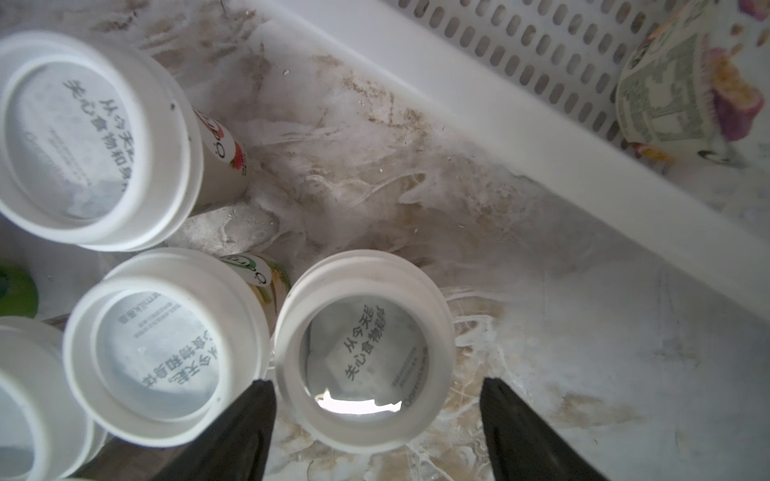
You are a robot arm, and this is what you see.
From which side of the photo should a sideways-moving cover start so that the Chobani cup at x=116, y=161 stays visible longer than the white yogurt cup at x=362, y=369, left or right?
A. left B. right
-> B. right
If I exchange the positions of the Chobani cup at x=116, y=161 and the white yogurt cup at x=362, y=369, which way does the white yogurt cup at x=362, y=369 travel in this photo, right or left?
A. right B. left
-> B. left
